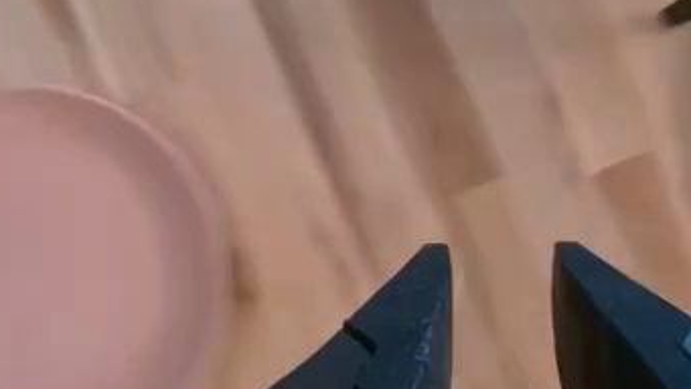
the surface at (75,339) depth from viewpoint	0.368 m.
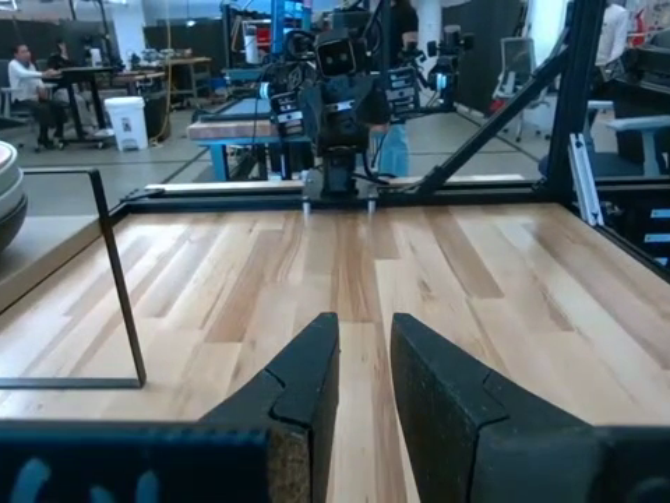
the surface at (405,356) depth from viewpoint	0.090 m.
